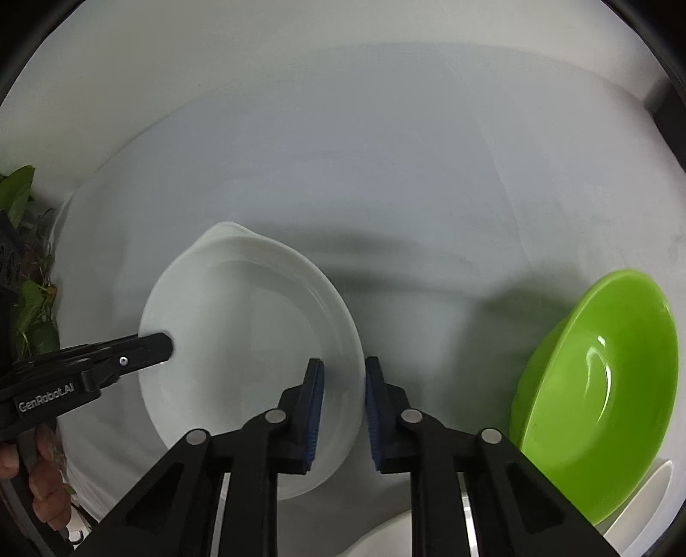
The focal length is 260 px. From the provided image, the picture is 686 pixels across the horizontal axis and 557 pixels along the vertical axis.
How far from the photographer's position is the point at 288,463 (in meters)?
0.064

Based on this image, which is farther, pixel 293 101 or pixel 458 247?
pixel 293 101

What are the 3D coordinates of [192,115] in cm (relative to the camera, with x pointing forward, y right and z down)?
(22.9, -18.7, -22.4)

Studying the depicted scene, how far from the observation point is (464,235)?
0.149m

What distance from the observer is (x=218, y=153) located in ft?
0.671

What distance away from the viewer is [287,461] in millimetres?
64

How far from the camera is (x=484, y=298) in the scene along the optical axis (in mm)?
140

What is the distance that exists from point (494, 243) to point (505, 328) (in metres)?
0.053

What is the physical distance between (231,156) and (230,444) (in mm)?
228

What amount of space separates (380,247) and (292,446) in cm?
12.3

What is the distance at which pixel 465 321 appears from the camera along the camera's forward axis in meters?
0.141

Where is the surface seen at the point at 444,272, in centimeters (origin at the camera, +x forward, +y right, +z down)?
(14.8, 5.9, -1.4)

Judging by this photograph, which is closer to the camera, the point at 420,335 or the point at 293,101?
the point at 420,335

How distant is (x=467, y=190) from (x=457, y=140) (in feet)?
0.143

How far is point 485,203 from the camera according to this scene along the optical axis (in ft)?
0.484

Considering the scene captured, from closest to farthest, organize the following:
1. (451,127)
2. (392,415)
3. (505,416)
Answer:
(392,415), (505,416), (451,127)

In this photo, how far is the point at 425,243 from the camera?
153 millimetres
